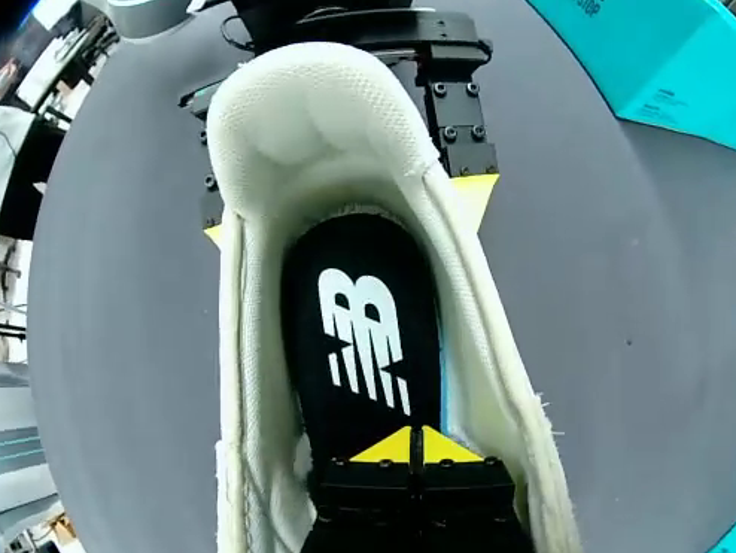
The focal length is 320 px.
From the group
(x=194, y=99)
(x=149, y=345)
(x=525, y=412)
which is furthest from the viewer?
(x=149, y=345)

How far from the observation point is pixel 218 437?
0.489ft

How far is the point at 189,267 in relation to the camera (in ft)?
0.569

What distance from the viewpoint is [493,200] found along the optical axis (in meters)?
0.158

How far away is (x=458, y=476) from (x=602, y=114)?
0.839 ft

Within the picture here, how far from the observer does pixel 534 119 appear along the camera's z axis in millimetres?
168

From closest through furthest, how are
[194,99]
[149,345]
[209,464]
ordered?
[194,99] < [209,464] < [149,345]

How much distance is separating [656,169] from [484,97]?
143mm

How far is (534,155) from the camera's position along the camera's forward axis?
0.162m

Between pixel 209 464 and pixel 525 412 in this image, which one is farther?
pixel 209 464

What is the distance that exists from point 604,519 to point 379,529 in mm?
173

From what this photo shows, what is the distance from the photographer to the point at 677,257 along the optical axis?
0.444ft

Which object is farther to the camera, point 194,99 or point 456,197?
point 194,99

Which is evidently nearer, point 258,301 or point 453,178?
point 258,301

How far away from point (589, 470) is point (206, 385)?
0.226 meters

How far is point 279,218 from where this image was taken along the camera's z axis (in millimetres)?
92

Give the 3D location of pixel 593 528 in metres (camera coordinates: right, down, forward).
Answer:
(0.133, 0.153, 0.106)

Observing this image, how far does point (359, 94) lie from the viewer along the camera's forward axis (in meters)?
0.052

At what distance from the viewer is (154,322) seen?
6.70 inches

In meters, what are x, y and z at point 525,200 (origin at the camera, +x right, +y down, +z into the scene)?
(0.086, -0.045, 0.156)

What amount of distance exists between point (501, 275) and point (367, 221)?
79mm

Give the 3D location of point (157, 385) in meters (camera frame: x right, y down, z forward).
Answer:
(-0.141, 0.063, 0.161)

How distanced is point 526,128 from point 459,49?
95 mm
